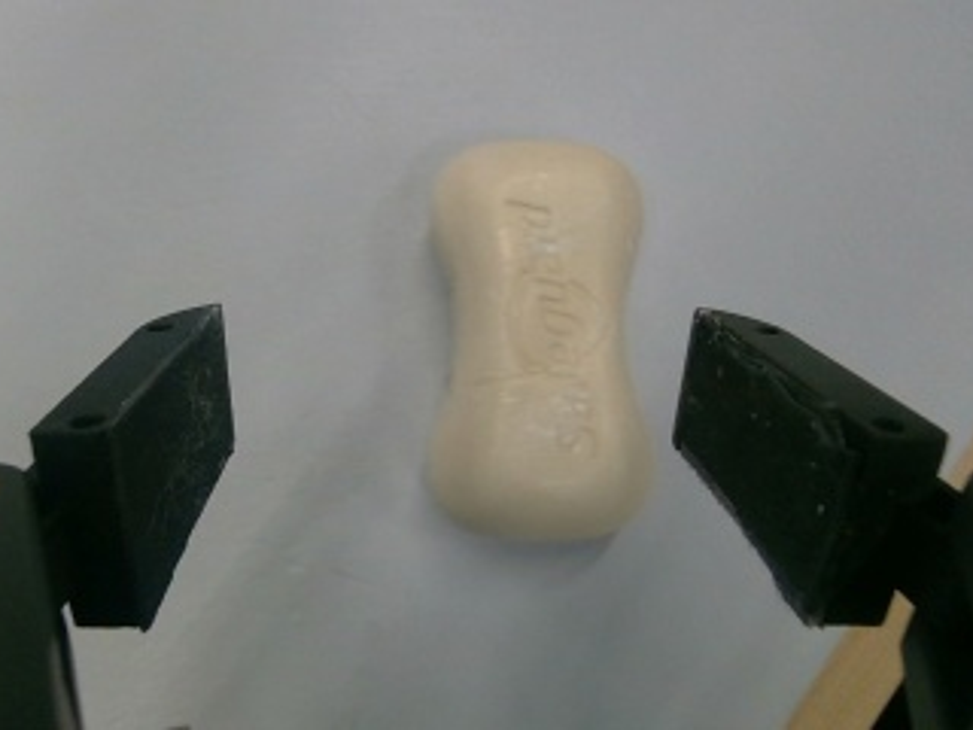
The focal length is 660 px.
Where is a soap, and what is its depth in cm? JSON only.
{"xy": [542, 339], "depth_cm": 14.3}
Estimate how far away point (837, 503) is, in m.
0.074
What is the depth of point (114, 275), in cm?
17.3
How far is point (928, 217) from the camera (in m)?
0.183
